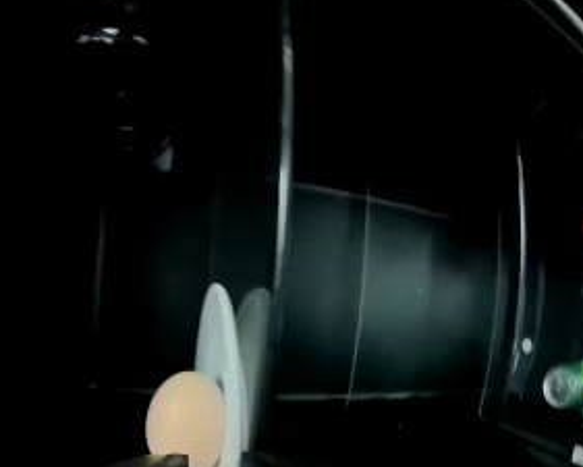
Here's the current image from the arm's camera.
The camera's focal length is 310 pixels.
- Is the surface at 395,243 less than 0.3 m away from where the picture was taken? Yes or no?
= no
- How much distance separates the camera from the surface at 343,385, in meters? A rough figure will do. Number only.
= 0.40
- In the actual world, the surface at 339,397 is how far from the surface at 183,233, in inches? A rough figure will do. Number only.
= 12
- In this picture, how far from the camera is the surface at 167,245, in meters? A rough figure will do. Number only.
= 0.34
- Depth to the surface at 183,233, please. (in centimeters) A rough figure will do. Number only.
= 34
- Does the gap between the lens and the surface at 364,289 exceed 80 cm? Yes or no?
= no
